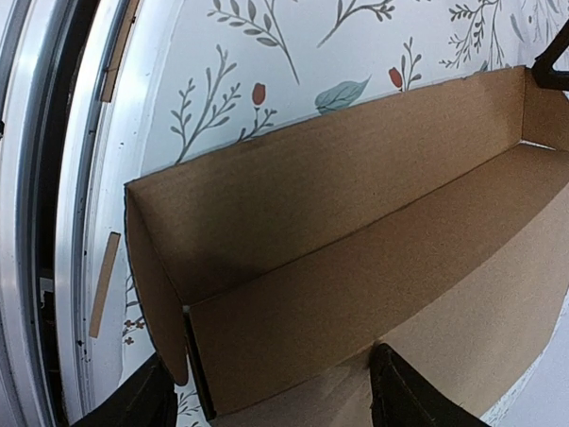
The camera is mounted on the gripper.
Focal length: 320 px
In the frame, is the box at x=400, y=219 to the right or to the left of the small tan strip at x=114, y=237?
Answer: right
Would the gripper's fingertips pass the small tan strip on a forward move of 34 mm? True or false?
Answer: false
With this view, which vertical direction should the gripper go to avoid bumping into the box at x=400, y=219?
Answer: down
